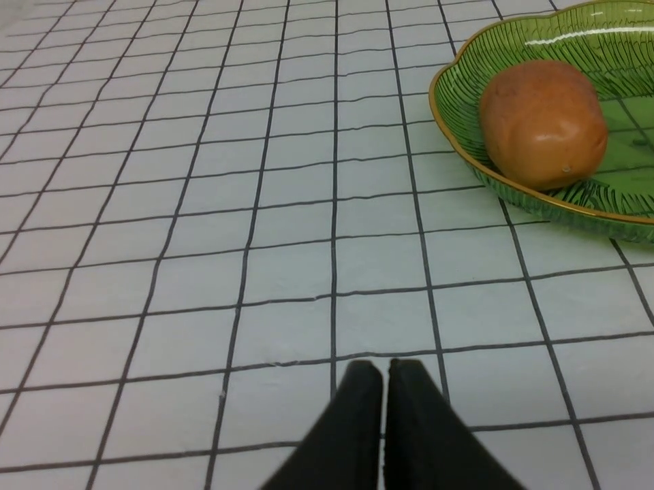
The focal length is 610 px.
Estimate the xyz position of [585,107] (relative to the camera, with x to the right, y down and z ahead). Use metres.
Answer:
(0.131, -0.070, 0.305)

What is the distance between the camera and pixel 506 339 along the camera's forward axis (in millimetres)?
272

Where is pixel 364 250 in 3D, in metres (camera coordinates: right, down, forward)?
(0.020, 0.003, 0.329)

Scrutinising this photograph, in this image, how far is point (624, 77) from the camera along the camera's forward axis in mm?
411

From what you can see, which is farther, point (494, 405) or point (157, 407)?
point (157, 407)

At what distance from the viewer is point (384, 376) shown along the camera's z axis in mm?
246

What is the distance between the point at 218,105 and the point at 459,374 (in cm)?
30.2

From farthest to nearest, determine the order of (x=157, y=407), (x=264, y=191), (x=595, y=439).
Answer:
1. (x=264, y=191)
2. (x=157, y=407)
3. (x=595, y=439)

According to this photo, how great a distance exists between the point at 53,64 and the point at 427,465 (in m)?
0.58

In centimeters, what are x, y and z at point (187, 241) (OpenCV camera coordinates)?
(-7.9, -0.2, 35.6)

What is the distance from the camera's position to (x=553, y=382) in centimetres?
25.1

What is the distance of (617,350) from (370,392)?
0.652ft

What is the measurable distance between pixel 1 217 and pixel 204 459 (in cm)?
23.5

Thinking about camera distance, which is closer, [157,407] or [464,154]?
[157,407]

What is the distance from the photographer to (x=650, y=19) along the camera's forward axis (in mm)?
404

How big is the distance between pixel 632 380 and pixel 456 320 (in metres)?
0.08

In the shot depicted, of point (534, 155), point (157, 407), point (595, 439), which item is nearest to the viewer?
point (595, 439)

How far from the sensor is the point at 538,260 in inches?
12.01

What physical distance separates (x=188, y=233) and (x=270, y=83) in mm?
181

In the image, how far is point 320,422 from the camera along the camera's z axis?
0.09 m

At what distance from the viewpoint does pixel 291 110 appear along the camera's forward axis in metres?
0.46

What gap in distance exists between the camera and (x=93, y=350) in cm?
30.4

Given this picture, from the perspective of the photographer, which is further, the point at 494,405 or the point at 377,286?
the point at 377,286
